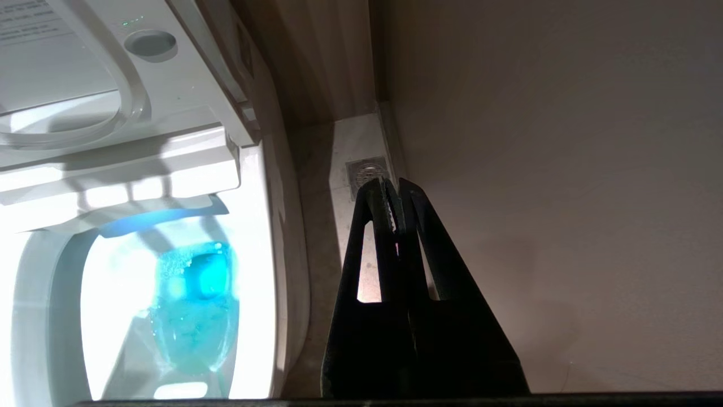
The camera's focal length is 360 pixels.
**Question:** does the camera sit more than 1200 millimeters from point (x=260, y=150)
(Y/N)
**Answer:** N

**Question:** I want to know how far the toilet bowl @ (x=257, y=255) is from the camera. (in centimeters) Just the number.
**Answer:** 44.9

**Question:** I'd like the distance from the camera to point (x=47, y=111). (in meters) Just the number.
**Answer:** 0.457

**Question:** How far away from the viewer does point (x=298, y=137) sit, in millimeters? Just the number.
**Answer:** 984

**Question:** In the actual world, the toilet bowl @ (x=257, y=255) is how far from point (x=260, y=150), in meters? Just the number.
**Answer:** 0.145

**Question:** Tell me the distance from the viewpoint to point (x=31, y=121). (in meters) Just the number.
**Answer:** 0.454

